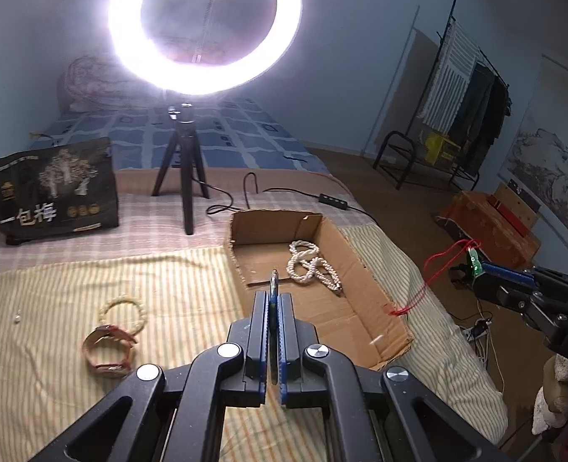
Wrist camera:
Depth reading at the cardboard box at (x=370, y=280)? A rough figure will do. Answer: approx. 0.34 m
Depth reading at the black bag at (x=50, y=193)? A rough figure will do. Answer: approx. 0.25 m
Depth reading at the tripod at (x=186, y=170)? A rough figure will do. Answer: approx. 0.37 m
